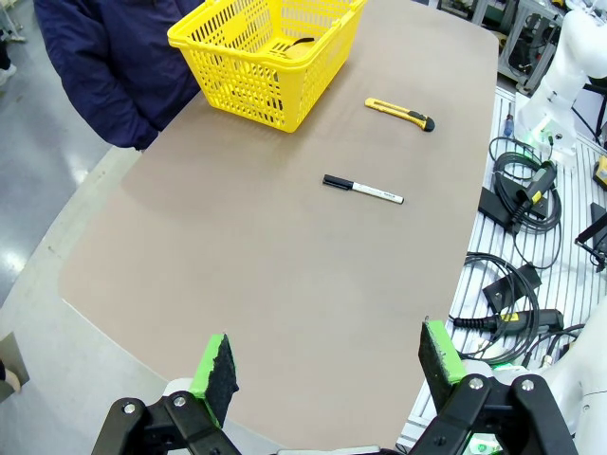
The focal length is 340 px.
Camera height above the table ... 47.5 centimeters
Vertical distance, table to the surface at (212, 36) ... 13.0 centimeters
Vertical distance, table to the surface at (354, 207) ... 0.0 centimeters
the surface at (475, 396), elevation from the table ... 38.0 centimeters
